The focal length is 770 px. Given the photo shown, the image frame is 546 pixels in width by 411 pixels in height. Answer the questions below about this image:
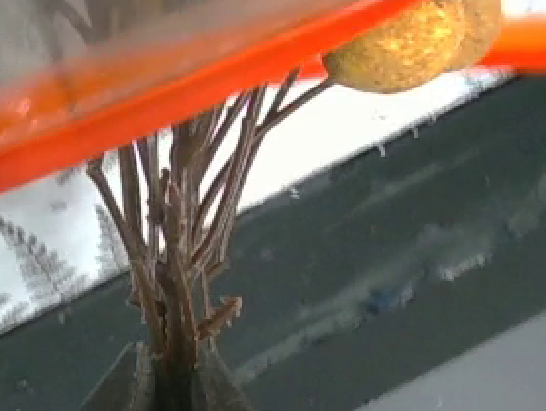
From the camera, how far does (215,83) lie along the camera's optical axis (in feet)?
0.415

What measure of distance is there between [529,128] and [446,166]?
1.07 inches

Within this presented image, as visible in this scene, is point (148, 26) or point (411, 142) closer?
point (148, 26)

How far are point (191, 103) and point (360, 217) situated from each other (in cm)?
10.9

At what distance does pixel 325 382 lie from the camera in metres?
0.272

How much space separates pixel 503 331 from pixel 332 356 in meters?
0.080

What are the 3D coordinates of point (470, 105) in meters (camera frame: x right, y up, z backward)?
(0.052, 0.027, -0.218)

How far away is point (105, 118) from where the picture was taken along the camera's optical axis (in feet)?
0.402

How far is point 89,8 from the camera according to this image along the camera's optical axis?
0.128 meters

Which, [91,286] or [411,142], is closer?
[91,286]

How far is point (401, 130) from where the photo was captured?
0.697 feet

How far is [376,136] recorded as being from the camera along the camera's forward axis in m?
0.209

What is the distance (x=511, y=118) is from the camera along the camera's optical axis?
22.9 cm

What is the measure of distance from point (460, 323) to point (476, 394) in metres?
0.060

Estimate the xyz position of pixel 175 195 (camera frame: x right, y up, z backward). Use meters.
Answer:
(-0.017, 0.002, -0.133)

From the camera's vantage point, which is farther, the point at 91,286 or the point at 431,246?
the point at 431,246

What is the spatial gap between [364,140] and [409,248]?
0.174 ft

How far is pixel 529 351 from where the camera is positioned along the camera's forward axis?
0.328 meters

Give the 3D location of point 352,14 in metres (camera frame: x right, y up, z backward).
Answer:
(0.013, 0.031, -0.131)

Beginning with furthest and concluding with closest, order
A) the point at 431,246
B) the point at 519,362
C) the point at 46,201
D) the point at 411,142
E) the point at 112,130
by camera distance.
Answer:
the point at 519,362
the point at 431,246
the point at 411,142
the point at 46,201
the point at 112,130

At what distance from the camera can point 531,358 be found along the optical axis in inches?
13.10

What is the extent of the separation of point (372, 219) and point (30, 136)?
12.8cm

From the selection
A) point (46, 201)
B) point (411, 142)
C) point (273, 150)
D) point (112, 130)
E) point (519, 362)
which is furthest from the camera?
point (519, 362)
